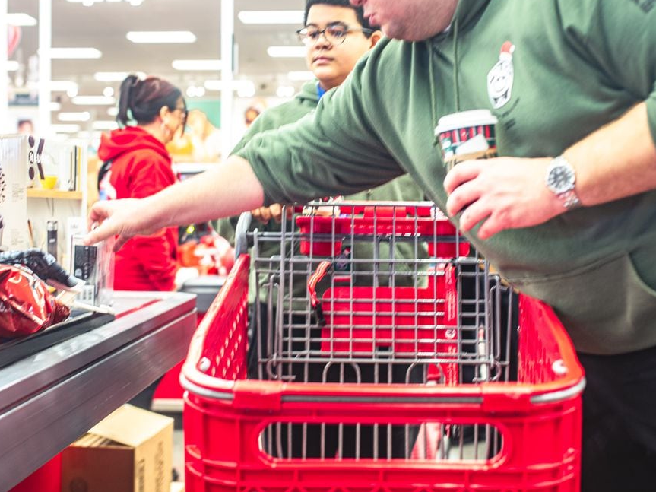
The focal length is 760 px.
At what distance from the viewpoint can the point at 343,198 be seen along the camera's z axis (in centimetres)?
224

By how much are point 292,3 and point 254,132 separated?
33.7 ft

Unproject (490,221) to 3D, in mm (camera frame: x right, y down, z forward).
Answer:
(214, -32, 992)

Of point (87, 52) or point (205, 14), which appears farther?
point (87, 52)

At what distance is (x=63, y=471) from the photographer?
6.78 ft

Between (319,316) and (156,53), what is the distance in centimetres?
1561

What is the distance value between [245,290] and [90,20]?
13.1 metres

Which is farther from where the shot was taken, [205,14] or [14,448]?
[205,14]

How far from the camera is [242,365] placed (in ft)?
4.97

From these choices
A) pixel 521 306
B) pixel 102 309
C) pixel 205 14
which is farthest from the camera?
pixel 205 14

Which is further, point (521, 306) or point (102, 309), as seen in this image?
point (102, 309)

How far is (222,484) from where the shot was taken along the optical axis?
0.95 metres

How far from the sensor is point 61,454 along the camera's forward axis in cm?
203

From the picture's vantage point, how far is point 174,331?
2008mm

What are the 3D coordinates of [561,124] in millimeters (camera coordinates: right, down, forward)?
(334, -174, 1074)

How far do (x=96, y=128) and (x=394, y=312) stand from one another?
88.6 feet

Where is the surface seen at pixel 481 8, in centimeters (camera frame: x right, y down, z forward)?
(25, -38, 119)

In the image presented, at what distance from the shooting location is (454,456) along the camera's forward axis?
2.62 m

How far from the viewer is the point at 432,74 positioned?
127cm

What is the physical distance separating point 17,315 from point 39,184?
74 cm

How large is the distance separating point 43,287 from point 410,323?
0.76 metres

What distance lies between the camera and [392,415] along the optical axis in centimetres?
92

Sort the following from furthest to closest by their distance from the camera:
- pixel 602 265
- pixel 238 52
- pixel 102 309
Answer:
pixel 238 52 > pixel 102 309 > pixel 602 265
